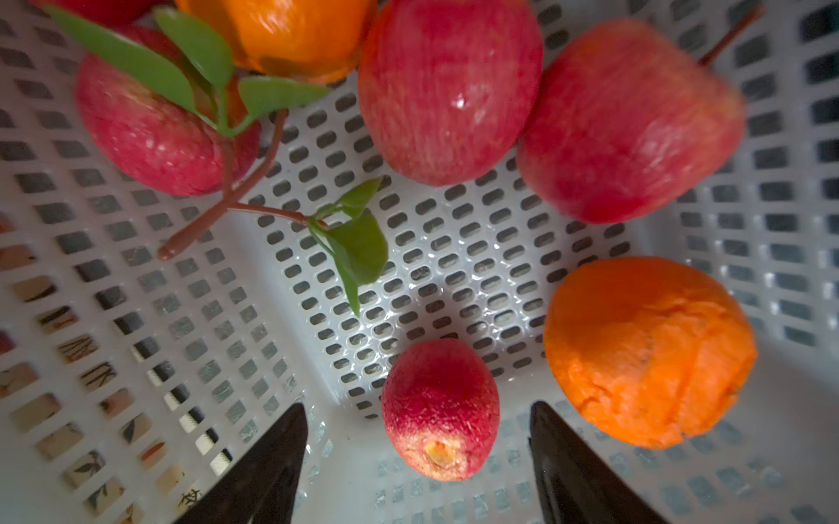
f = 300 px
To put the red apple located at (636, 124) at the rough red round fruit located at (441, 413), which way in the frame must it move? Pick up or down.
1: down 2: up

1

To end up at the rough red round fruit located at (441, 413), does the red apple have to move farther from the camera or closer to it?
1: farther 2: closer

1

Which horizontal direction does the red apple take toward the rough red round fruit located at (441, 413) in this image, right or left?
1: right 2: left

2

So the gripper opens to 10 centimetres. Is the rough red round fruit located at (441, 413) narrow enough for it?
1: Yes 2: No

1

